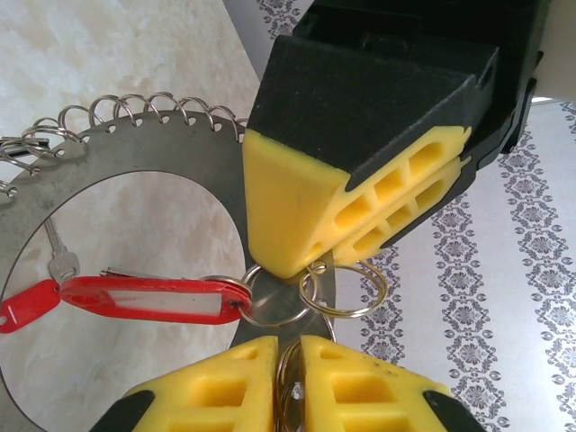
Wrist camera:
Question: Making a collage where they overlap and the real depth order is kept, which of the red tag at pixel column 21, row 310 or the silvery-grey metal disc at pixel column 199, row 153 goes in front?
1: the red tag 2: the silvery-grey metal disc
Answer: 2

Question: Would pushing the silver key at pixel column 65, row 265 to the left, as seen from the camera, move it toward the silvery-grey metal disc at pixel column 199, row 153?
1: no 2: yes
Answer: 1

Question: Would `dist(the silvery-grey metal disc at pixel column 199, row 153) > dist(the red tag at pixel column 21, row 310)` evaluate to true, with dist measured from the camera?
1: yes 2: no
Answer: 2

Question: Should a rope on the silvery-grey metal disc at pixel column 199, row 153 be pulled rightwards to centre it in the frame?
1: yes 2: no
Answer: 1

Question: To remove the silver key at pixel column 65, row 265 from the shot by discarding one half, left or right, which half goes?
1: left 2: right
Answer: 1

